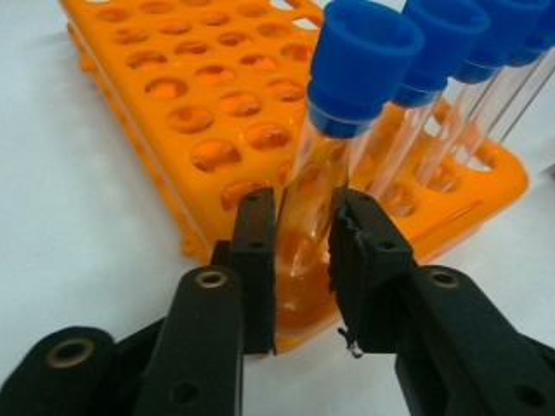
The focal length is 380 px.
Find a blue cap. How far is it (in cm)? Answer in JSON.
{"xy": [359, 45], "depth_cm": 5.1}
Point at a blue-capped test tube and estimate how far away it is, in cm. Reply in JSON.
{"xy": [382, 51], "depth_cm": 5.0}
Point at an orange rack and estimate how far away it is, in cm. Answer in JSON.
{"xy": [196, 65], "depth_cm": 17.0}
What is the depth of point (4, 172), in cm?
18.3
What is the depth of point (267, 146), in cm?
15.0
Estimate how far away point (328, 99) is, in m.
0.060
